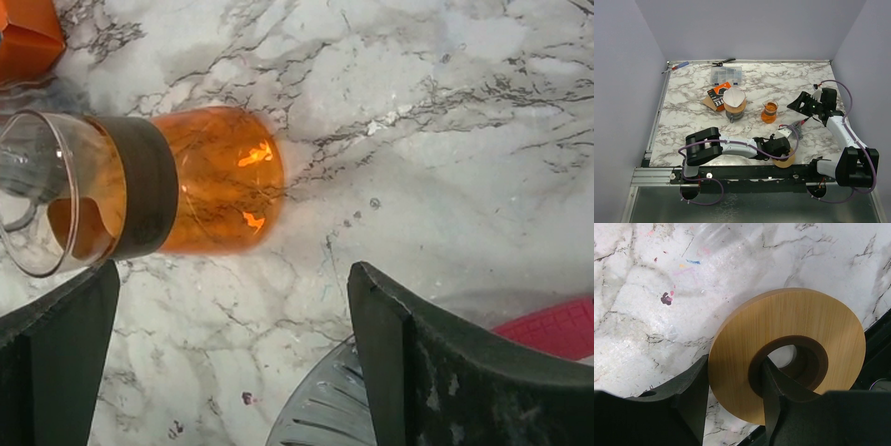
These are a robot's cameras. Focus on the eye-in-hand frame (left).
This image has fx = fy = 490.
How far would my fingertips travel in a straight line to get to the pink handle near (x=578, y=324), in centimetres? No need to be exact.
13 centimetres

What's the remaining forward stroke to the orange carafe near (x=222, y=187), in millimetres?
88 millimetres

